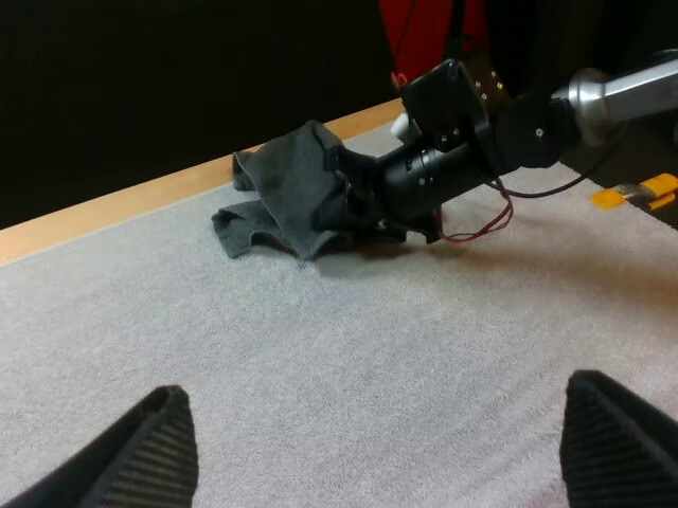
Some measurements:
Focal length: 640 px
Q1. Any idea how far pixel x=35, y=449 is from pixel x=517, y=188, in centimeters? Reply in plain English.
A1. About 56.5 centimetres.

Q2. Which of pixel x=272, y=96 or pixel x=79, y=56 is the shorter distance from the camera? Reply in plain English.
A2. Pixel x=79, y=56, I think.

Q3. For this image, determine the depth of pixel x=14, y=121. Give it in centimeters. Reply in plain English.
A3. I'd say 86.8 centimetres.

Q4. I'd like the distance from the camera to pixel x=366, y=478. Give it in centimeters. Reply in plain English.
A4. That's 47.5 centimetres.

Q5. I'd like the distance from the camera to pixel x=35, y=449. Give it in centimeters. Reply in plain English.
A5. Close to 48.1 centimetres.

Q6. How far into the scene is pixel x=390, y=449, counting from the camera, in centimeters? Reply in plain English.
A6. Estimated at 49.4 centimetres.

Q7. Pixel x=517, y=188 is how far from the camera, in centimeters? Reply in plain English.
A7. The depth is 76.8 centimetres.

